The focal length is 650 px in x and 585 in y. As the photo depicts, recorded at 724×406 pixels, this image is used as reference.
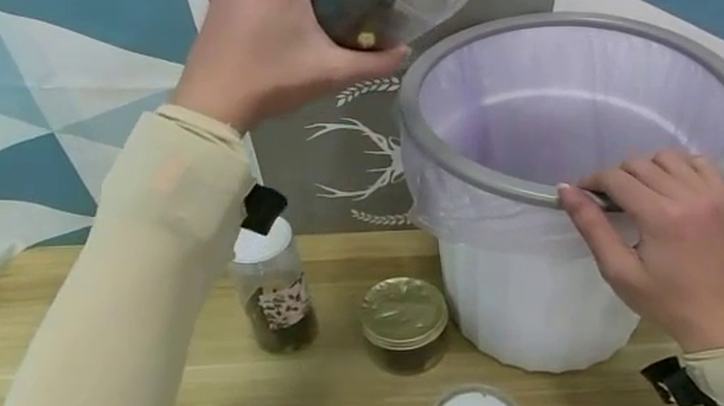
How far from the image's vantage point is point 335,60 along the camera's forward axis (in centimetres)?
34.4

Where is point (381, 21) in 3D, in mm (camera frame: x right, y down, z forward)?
(11, -112, 353)

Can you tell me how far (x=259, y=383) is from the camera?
631 millimetres

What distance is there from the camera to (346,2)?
1.123 feet

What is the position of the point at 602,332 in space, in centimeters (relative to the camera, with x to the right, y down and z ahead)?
(20.8, 12.4, 55.7)

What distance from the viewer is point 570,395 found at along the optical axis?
0.603 metres

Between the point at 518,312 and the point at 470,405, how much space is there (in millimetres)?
127

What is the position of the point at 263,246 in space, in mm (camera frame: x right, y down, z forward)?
(-80, 39, 546)

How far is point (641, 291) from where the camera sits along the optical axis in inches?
14.35

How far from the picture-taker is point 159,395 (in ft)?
1.072

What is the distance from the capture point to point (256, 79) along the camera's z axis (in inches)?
13.00

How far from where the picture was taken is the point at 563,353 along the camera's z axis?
57.3 centimetres

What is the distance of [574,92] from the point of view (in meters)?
0.587
